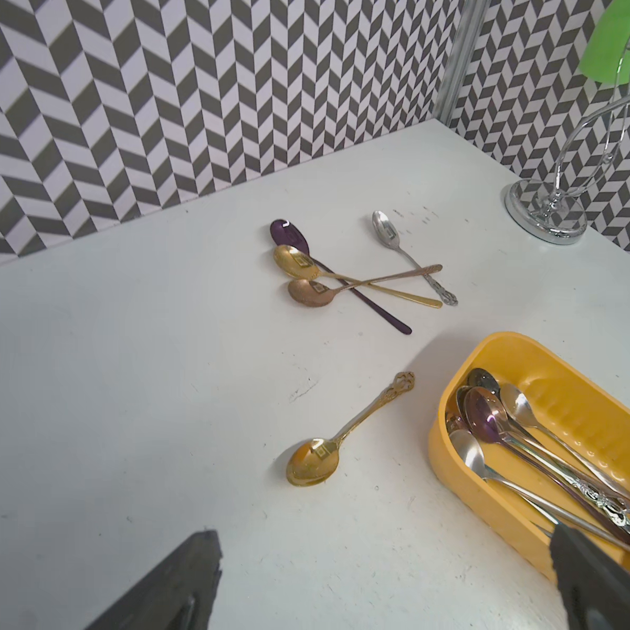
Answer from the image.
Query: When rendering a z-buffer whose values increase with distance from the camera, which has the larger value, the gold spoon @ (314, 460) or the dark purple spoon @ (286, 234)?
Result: the dark purple spoon
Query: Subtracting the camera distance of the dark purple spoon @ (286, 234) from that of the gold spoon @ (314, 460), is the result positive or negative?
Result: negative
